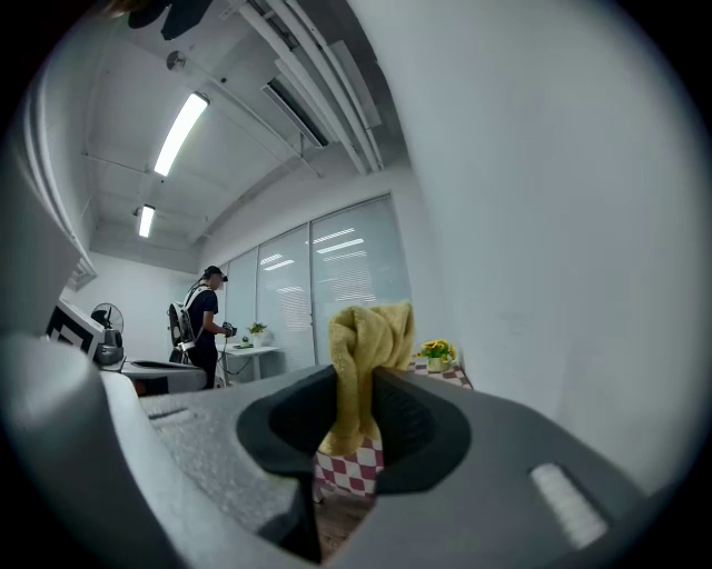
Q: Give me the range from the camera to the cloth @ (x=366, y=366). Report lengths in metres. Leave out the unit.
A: 0.10
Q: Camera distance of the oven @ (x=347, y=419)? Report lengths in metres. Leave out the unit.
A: no oven in this image
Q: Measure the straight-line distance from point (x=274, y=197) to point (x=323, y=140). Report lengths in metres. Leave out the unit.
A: 1.47
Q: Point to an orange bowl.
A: orange bowl not visible
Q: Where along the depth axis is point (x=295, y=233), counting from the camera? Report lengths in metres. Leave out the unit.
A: 2.15
